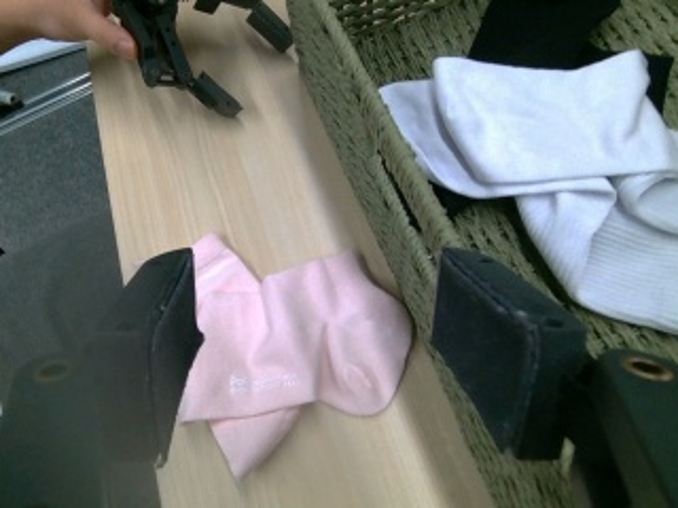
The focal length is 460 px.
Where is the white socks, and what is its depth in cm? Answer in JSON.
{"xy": [571, 159], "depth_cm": 25.5}
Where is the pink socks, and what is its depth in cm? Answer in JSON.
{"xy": [293, 341], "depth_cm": 26.5}
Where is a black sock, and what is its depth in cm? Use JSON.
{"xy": [534, 32], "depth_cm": 30.8}
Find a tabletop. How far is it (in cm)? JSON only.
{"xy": [232, 178], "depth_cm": 34.0}
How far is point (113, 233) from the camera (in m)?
0.447
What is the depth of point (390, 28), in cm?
35.3
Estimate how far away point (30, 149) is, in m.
1.313
